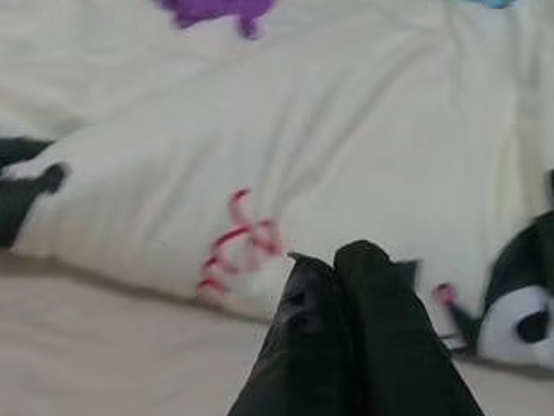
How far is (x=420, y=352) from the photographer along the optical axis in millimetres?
77

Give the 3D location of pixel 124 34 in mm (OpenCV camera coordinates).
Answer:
(-113, -129, 544)

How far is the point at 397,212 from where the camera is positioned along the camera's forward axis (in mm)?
405

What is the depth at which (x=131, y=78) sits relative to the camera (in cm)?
51.3

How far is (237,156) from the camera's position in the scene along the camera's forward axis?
1.349 ft

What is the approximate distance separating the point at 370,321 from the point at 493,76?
38.7 centimetres

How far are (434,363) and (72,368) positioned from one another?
37.9 centimetres

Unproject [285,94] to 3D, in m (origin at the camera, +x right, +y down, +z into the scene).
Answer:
(0.005, -0.066, 0.428)

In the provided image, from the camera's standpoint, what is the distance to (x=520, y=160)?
402mm

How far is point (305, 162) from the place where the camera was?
0.418 metres

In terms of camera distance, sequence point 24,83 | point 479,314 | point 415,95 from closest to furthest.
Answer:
point 479,314
point 415,95
point 24,83

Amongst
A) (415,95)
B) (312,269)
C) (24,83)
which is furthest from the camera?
(24,83)

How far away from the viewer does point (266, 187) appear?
0.411 metres

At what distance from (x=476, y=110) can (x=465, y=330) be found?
0.420 ft

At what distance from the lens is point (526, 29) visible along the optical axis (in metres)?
0.445

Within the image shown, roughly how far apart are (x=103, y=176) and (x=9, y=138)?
104 millimetres

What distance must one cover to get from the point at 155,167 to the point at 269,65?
9.7cm

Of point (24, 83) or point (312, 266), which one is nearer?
point (312, 266)

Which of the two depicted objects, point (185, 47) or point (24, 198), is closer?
point (24, 198)

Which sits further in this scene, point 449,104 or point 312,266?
point 449,104

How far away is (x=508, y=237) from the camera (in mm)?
386

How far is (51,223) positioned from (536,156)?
26.9 cm

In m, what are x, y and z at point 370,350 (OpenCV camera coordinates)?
(0.010, 0.015, 0.077)
